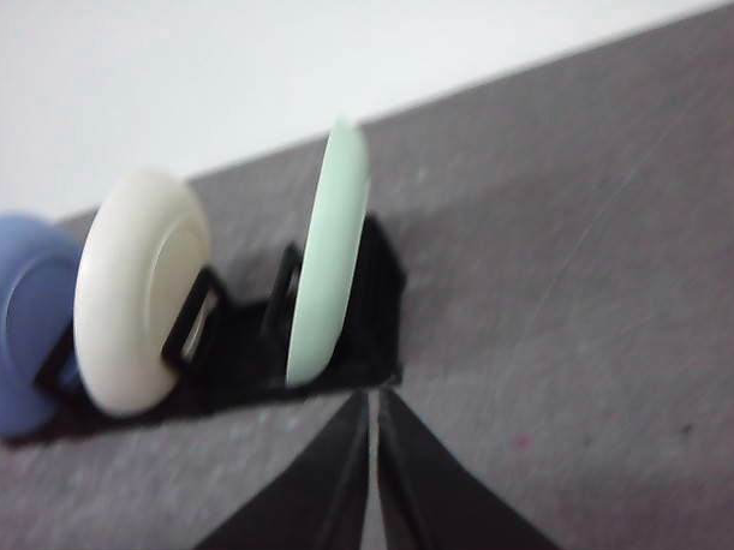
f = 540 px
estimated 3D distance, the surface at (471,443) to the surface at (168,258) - 25.5cm
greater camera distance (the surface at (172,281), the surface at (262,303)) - The surface at (262,303)
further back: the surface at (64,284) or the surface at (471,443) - The surface at (64,284)
